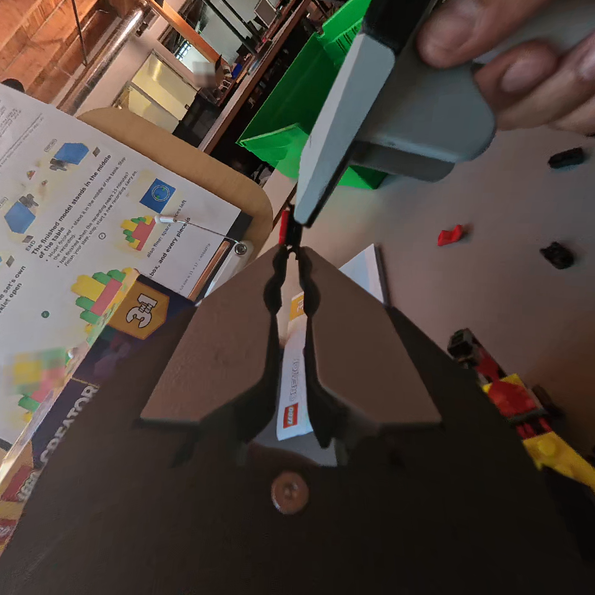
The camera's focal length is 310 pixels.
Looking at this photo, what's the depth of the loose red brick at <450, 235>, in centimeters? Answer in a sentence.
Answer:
Relative to the camera, the loose red brick at <450, 235> sits at a depth of 20.3 centimeters.
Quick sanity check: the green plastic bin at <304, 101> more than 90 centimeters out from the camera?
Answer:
no
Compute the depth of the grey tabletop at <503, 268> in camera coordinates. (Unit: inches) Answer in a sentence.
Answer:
Seen from the camera, the grey tabletop at <503, 268> lies at a depth of 6.7 inches.
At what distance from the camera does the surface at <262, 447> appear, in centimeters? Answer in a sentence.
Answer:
The distance from the camera to the surface at <262, 447> is 24.3 centimeters.
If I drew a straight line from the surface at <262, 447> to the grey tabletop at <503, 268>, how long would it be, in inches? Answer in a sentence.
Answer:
The straight-line distance between the surface at <262, 447> and the grey tabletop at <503, 268> is 8.1 inches.
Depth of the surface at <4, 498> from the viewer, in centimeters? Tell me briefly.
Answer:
The surface at <4, 498> is at a depth of 18.7 centimeters.
